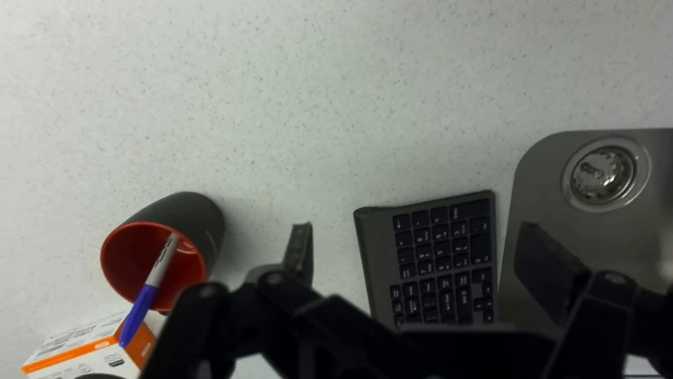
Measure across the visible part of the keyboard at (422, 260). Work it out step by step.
Actual size ≈ 13.7 cm
Endpoints: (363, 264), (495, 256)
Size in the image = sqrt((495 - 363)^2 + (264 - 256)^2) = 132 px
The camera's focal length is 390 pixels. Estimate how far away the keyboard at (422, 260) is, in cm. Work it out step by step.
Depth = focal length * actual size / size in the image = 390 * 13.7 / 132 = 40.5 cm
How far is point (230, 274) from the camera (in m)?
0.424
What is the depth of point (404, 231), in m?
0.378
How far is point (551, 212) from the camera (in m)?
0.383
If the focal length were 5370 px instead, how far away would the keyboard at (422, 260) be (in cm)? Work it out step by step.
Depth = focal length * actual size / size in the image = 5370 * 13.7 / 132 = 557.3 cm
